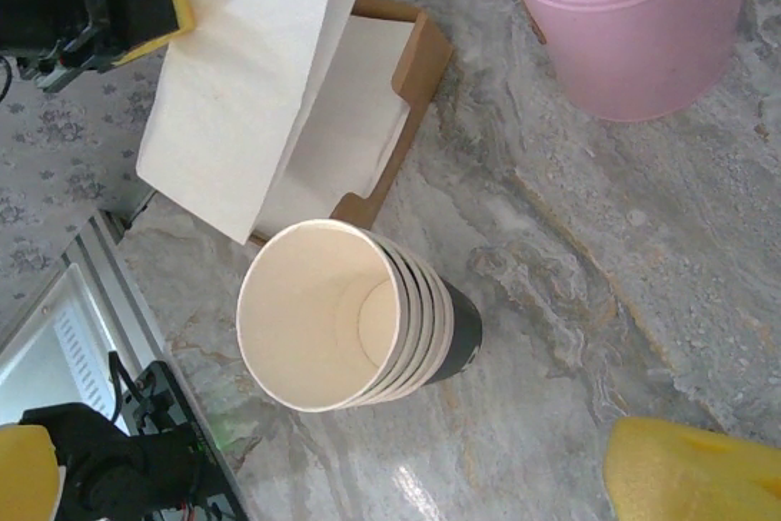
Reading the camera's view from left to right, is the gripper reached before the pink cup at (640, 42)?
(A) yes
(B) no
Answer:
A
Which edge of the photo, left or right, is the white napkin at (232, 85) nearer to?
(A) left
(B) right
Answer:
A
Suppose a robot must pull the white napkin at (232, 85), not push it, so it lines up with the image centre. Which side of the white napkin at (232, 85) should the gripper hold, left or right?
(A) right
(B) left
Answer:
A
